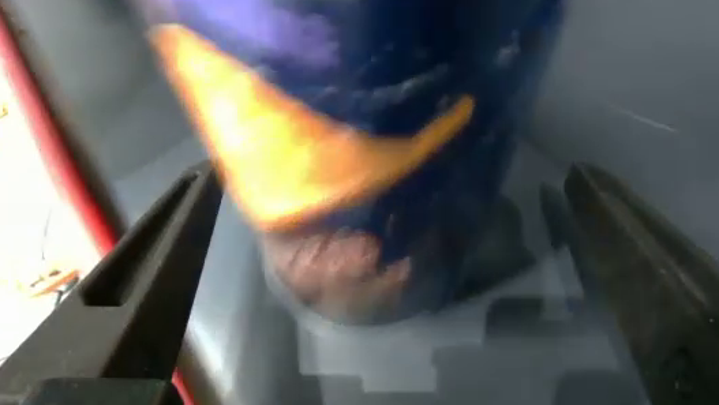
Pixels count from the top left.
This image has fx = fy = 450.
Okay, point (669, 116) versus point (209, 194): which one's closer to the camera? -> point (209, 194)
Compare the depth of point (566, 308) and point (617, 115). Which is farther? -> point (617, 115)
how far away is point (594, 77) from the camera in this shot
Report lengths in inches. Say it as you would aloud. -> seven inches
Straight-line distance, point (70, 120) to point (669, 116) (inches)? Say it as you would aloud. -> ten inches
